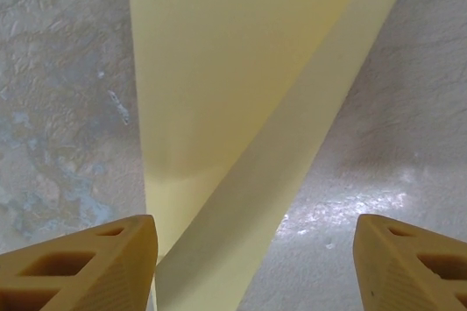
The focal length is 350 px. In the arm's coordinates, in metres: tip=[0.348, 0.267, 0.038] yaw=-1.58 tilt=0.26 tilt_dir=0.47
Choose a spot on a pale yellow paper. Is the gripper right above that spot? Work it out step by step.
Pale yellow paper: pixel (237, 91)
Spot straight below the gripper: (263, 198)
Offset right in the picture ≈ -0.008 m
Offset up in the picture ≈ 0.034 m
Picture right, in the arm's axes = (cos(yaw), sin(yaw)) = (cos(-1.58), sin(-1.58)) = (-0.009, -1.000)
Picture up, in the arm's axes = (-sin(yaw), cos(yaw)) = (1.000, -0.009)
Move = offset right * picture right + offset up * picture up = -0.008 * (-0.009, -1.000) + 0.034 * (1.000, -0.009) = (0.034, 0.008) m
Target = tip + move = (0.348, 0.267) + (0.034, 0.008) = (0.382, 0.275) m
Length of the move = sqrt(0.034^2 + 0.008^2) = 0.035 m
Lined up (within 0.02 m)? 0.035 >= 0.02, so no
